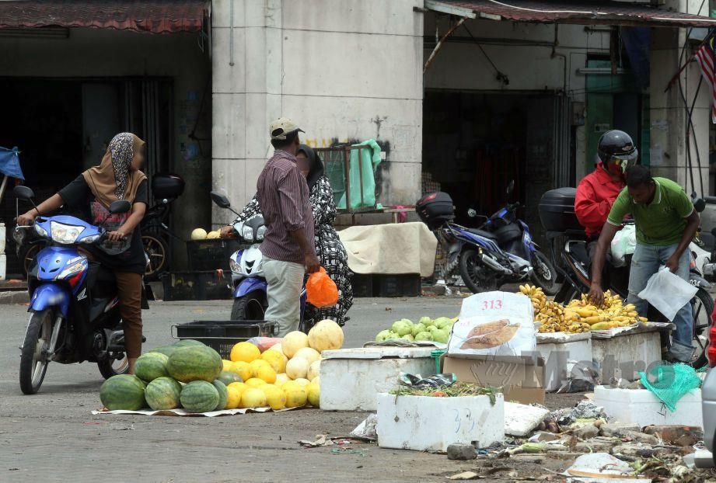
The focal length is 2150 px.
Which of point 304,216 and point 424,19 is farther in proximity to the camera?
point 424,19

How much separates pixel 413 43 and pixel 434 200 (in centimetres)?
319

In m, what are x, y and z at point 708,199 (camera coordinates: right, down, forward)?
(5.09, -0.60, 31.14)

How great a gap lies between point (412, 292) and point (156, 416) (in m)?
17.0

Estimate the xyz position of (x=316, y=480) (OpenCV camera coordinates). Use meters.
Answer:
(-0.20, 1.12, 10.04)

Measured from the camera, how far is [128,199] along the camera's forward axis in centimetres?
1524

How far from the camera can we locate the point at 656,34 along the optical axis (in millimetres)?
36680

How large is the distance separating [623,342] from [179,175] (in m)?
17.3

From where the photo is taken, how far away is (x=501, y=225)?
30.8m

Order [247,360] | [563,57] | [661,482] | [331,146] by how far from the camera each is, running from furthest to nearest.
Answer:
[563,57] → [331,146] → [247,360] → [661,482]

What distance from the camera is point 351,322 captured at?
2394cm

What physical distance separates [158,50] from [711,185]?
12.3 meters

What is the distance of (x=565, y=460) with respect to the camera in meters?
10.9

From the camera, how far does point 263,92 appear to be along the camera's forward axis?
3036 cm

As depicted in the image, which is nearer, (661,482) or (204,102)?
(661,482)

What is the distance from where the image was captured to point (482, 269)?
29591mm

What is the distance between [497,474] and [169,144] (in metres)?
23.2

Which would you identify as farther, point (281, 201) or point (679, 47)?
point (679, 47)

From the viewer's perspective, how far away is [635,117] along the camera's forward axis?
130 feet

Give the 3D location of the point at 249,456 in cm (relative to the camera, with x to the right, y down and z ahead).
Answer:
(-56, 111, 1103)

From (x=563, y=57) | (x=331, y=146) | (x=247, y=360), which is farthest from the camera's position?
(x=563, y=57)

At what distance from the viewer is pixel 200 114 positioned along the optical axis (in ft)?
108

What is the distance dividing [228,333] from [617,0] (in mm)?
22490
